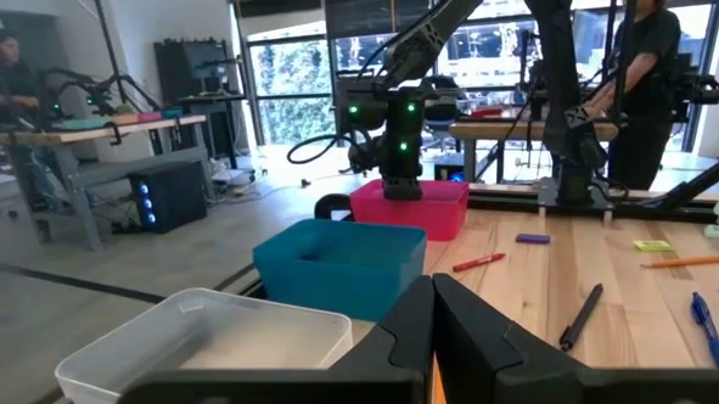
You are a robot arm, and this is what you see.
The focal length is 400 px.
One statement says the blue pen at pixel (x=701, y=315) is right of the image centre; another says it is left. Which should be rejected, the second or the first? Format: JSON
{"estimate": "the second"}
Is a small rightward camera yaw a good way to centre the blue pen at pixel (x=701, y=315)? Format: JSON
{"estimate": "yes"}
